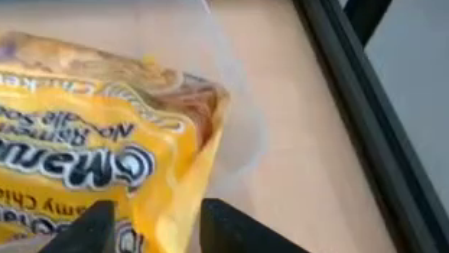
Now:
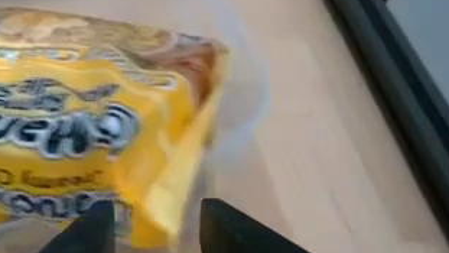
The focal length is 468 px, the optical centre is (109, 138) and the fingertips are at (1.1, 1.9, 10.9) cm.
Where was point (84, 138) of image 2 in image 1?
[105, 173]
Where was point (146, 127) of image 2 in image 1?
[158, 166]
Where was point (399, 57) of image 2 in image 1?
[375, 105]
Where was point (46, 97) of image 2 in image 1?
[68, 130]
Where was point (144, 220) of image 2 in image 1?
[152, 249]
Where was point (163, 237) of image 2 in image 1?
out of view
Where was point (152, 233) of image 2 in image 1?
out of view
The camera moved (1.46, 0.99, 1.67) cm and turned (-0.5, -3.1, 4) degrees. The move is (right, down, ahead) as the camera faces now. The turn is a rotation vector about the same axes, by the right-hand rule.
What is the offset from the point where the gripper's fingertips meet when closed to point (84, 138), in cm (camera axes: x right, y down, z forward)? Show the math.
In image 1: (105, 173)
Lens distortion: small
With the camera's turn undone = (105, 173) rotated by (0.5, 3.1, -4) degrees = (133, 168)
Shift in x = 133 - 84 = 49 px
Pixels from centre = 133 - 109 = 24 px
Depth = (focal length × move right - pixels from centre × move ahead) / shift = (468 × 1.46 - 24 × 1.67) / 49 = (683.28 - 40.08) / 49 = 643.2 / 49 = 13.1 cm
Right of the camera = (x - centre x) × depth / focal length = (84 - 109) × 13.1 / 468 = -0.7 cm
Down from the camera = (y - centre y) × depth / focal length = (138 - 138) × 13.1 / 468 = 0.0 cm
Offset = (right, down, depth) - fingertips = (-0.7, 0.0, 13.1) - (1.1, 1.9, 10.9) = (-1.8, -1.9, 2.2) cm
Would the fingertips close on that exact spot? no
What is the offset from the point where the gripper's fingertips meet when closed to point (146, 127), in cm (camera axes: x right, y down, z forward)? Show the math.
In image 1: (158, 166)
Lens distortion: small
With the camera's turn undone = (158, 166) rotated by (0.5, 3.1, -4) degrees = (185, 158)
Shift in x = 185 - 146 = 39 px
Pixels from centre = 185 - 109 = 76 px
Depth = (focal length × move right - pixels from centre × move ahead) / shift = (468 × 1.46 - 76 × 1.67) / 39 = (683.28 - 126.92) / 39 = 556.36 / 39 = 14.3 cm
Right of the camera = (x - centre x) × depth / focal length = (146 - 109) × 14.3 / 468 = 1.1 cm
Down from the camera = (y - centre y) × depth / focal length = (127 - 138) × 14.3 / 468 = -0.3 cm
Offset = (right, down, depth) - fingertips = (1.1, -0.3, 14.3) - (1.1, 1.9, 10.9) = (0.0, -2.2, 3.4) cm
Would the fingertips close on that exact spot? no
